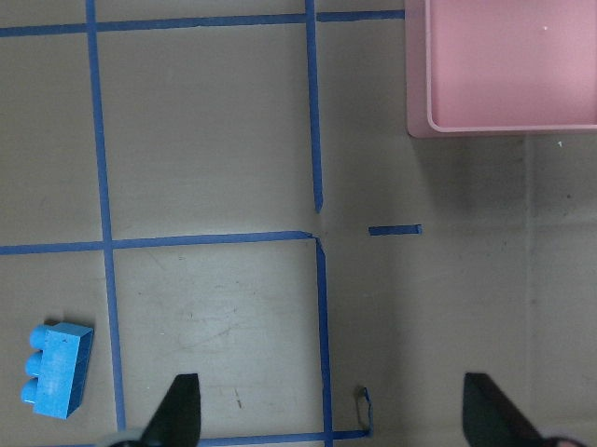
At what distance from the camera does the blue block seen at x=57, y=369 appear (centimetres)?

Estimated at 47 centimetres.

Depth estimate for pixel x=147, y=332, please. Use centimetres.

Around 50 centimetres.

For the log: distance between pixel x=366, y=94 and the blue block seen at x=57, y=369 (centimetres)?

Roughly 45 centimetres in a straight line.

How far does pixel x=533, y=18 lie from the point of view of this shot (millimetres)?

It's 478 millimetres away.

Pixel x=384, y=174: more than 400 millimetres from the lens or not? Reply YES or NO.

YES.

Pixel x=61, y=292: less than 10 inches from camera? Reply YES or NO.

NO.

